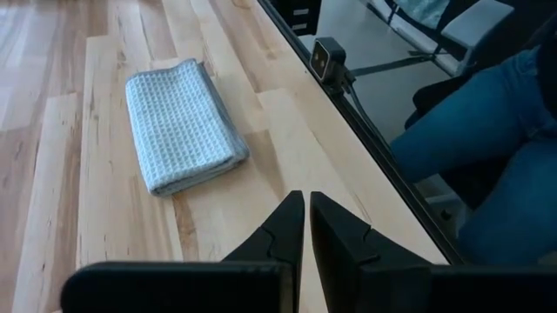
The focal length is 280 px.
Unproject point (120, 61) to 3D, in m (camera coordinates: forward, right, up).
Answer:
(0.428, -0.245, 0.151)

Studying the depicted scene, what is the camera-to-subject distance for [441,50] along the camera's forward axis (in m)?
1.990

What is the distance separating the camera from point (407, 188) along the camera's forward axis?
314 millimetres

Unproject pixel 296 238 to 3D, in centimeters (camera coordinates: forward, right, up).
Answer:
(7.0, 0.4, -1.9)

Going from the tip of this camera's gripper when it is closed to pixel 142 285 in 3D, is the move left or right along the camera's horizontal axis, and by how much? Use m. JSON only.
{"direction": "left", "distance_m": 0.027}

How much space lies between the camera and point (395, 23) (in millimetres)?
2290

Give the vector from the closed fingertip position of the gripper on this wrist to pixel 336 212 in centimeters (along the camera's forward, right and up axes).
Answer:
(-2.5, 0.7, 0.3)

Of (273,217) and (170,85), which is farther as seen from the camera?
(170,85)

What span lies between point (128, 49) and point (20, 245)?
324mm

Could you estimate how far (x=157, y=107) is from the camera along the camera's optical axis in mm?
339

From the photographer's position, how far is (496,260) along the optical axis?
0.628 metres

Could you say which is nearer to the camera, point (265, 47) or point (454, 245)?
point (454, 245)

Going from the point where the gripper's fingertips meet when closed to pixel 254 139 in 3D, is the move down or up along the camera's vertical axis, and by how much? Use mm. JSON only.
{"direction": "up", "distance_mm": 44}

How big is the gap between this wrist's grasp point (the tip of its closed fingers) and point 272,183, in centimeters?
19.7

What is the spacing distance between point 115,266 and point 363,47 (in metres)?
2.258

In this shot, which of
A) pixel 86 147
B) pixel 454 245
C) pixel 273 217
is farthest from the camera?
pixel 86 147

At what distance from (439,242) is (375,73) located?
5.754 feet

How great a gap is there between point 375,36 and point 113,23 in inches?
82.04

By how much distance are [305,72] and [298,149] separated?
0.519ft

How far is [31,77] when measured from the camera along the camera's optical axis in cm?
39.4

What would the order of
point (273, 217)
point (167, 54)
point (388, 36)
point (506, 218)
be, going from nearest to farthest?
point (273, 217)
point (167, 54)
point (506, 218)
point (388, 36)

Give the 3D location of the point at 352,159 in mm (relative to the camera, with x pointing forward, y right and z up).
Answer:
(334, 85, 0)

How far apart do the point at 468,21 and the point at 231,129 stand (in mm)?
894

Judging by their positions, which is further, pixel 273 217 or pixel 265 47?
pixel 265 47

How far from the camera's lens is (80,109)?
35.9cm

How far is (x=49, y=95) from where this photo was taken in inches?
14.67

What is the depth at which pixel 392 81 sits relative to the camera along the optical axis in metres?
1.788
